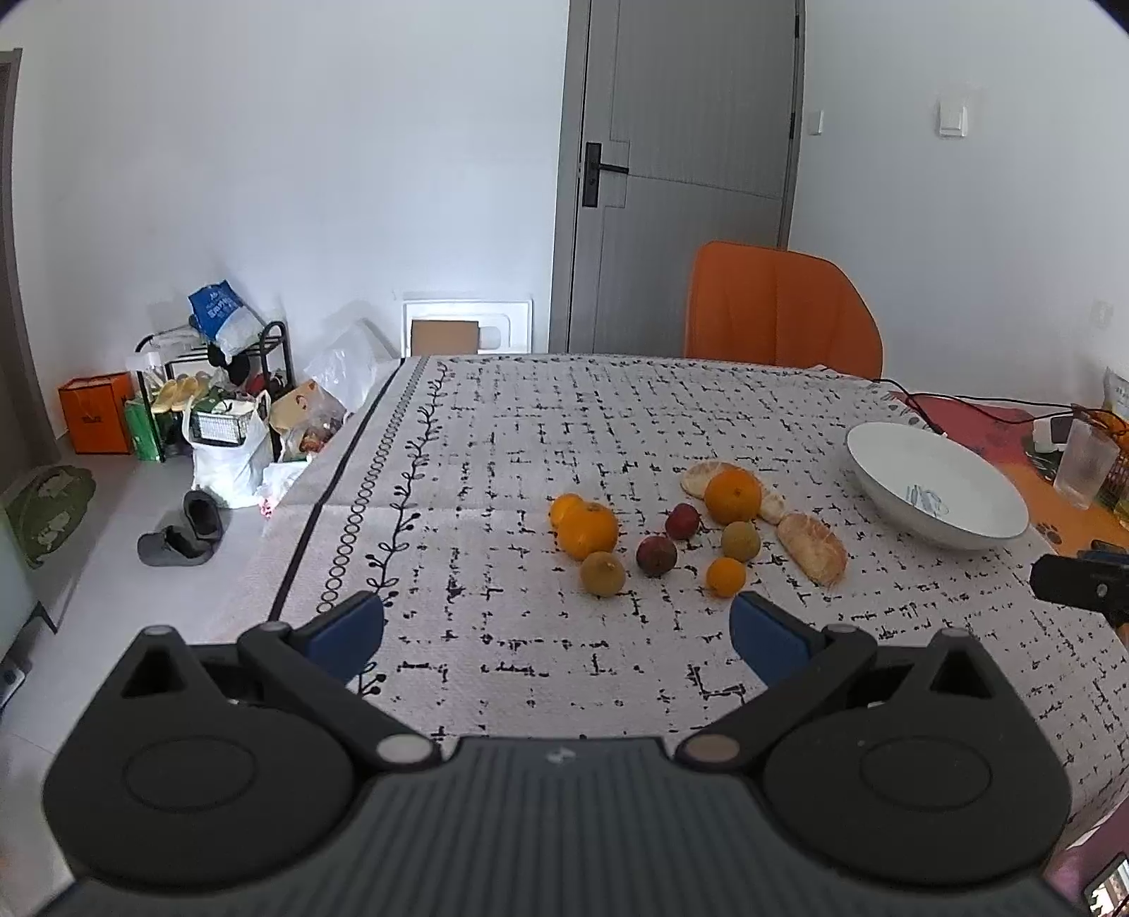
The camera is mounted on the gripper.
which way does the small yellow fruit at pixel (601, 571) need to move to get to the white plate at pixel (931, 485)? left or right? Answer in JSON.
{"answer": "right"}
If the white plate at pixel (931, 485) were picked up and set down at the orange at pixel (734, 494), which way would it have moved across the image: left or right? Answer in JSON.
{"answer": "left"}
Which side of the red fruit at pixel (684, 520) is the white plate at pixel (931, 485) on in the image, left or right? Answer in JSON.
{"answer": "right"}
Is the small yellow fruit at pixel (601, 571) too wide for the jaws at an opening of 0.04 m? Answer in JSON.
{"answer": false}
